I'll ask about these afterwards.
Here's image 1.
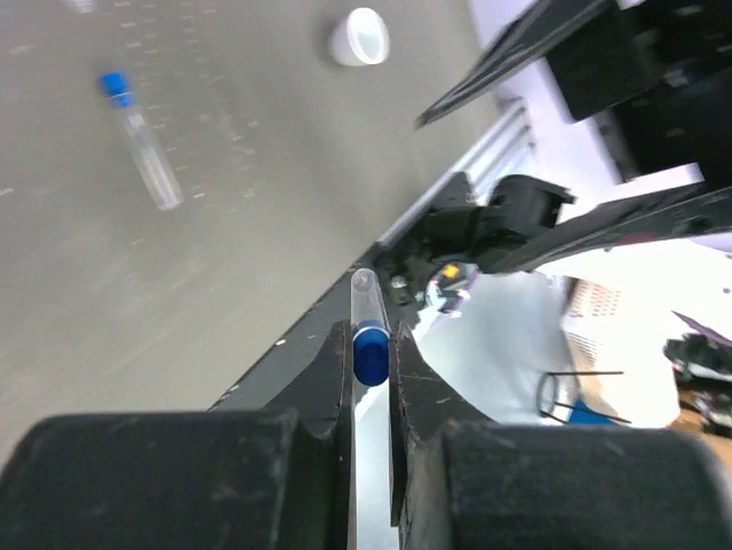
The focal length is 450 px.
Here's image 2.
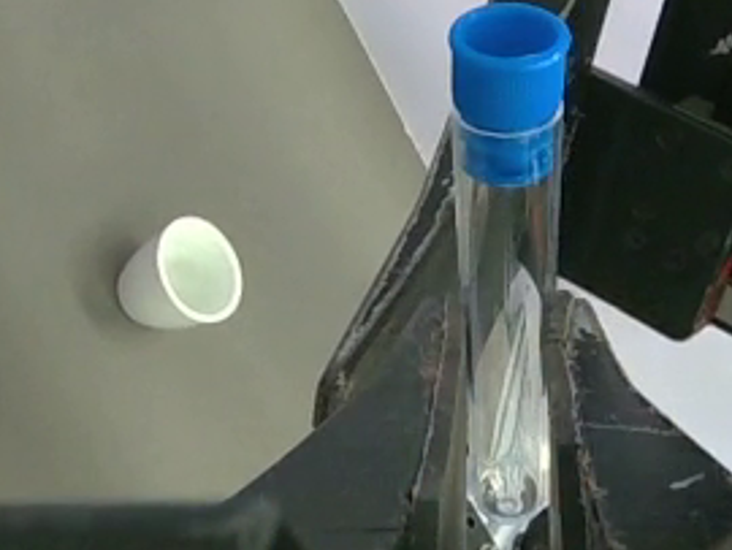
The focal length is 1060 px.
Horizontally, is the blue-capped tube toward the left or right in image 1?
left

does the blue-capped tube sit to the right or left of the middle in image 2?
right

